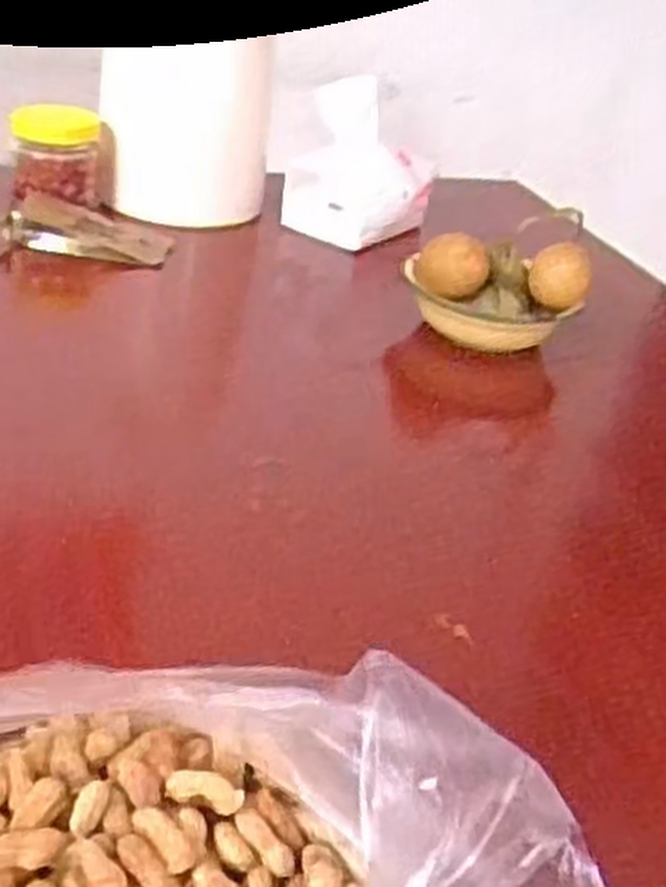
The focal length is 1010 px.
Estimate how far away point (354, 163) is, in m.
0.875
